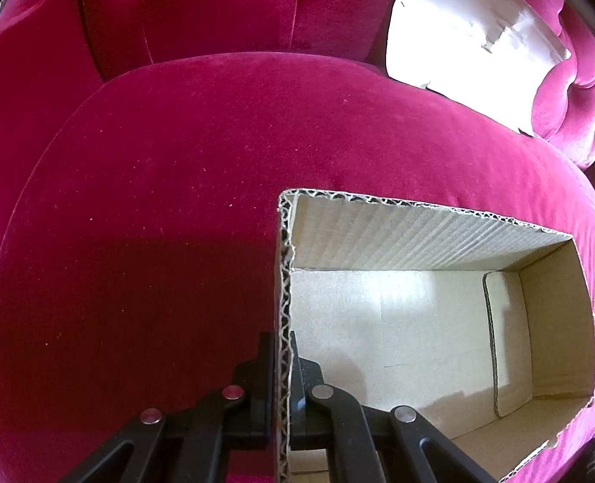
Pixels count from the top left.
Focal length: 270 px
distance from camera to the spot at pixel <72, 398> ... 9.0cm
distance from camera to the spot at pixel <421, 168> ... 19.1cm
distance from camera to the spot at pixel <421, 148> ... 20.2cm
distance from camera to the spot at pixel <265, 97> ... 20.7cm
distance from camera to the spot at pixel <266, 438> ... 5.7cm
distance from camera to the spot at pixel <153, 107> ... 19.4cm
